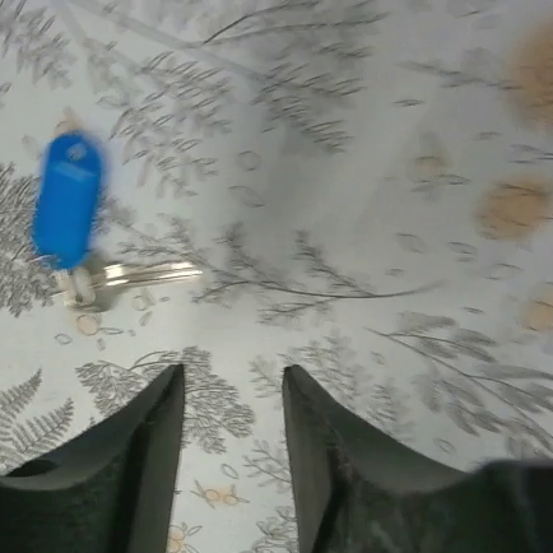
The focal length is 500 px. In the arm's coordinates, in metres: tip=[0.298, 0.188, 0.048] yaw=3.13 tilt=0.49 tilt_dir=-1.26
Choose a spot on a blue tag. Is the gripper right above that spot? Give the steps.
Blue tag: pixel (73, 168)
Spot straight below the gripper: (254, 320)
Offset right in the picture ≈ -0.062 m
Offset up in the picture ≈ 0.054 m
Picture right, in the arm's axes = (cos(yaw), sin(yaw)) = (cos(3.13), sin(3.13)) = (-1.000, 0.012)
Picture up, in the arm's axes = (-sin(yaw), cos(yaw)) = (-0.012, -1.000)
Move = offset right · picture right + offset up · picture up = -0.062 · (-1.000, 0.012) + 0.054 · (-0.012, -1.000) = (0.061, -0.055) m
Target = tip + move = (0.298, 0.188) + (0.061, -0.055) = (0.359, 0.133) m
Distance to move = √(0.061² + (-0.055)²) = 0.082 m
Lined up (within 0.02 m)? 0.082 ≥ 0.02, so no
